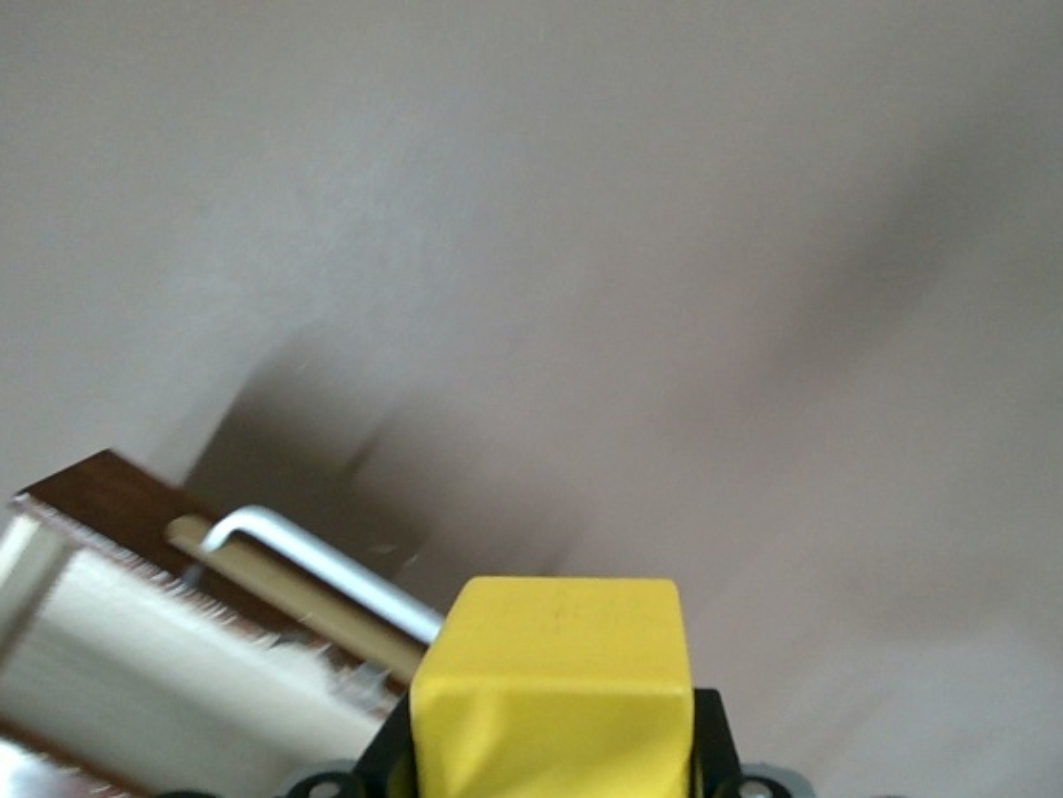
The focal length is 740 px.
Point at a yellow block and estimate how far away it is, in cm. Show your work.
Position in the image: (554, 682)
Edges: (416, 746), (691, 746)
Span in the image = 691 - 416 = 275 px
Real span ≈ 4.8 cm
Distance = focal length * real span / span in the image = 740 * 4.8 / 275 = 12.9 cm
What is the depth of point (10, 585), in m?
0.417
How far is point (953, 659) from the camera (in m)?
0.637
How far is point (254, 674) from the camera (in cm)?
47.5
